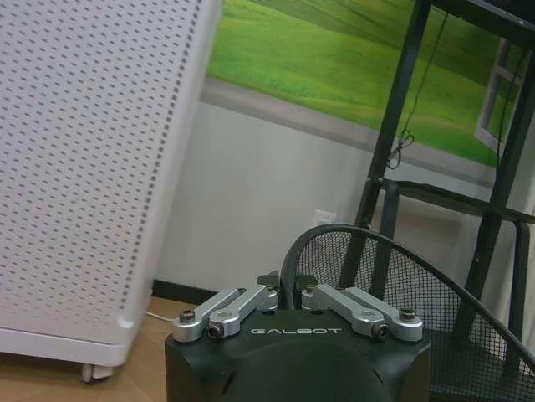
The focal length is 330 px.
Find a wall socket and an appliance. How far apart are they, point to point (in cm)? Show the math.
Wall socket: at (322, 217), depth ≈ 120.7 cm
Appliance: at (101, 77), depth ≈ 56.9 cm
Offset across the image ≈ 55.5 cm
Depth offset = 120.7 - 56.9 = 63.8 cm
Distance = √(offset across the image² + depth offset²) = √(55.5² + 63.8²) = 84.6 cm
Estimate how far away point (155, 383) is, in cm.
69.2
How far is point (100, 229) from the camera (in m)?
0.591
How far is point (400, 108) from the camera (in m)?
1.078
